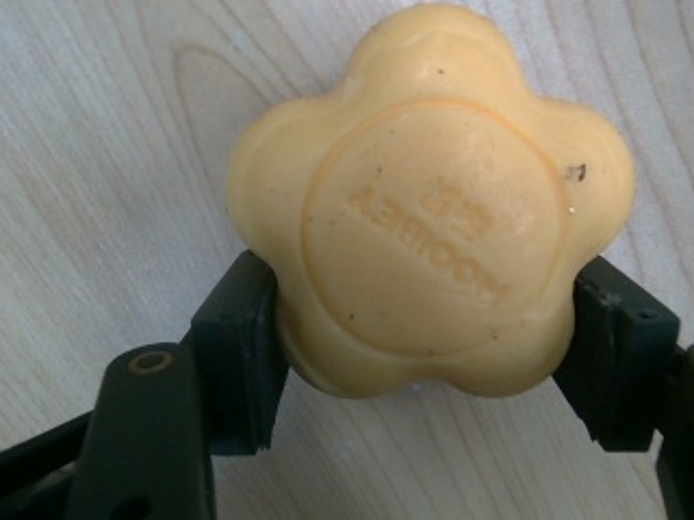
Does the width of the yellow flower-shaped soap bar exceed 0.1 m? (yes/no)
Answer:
No.
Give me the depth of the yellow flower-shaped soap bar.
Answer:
Around 0.068 m.
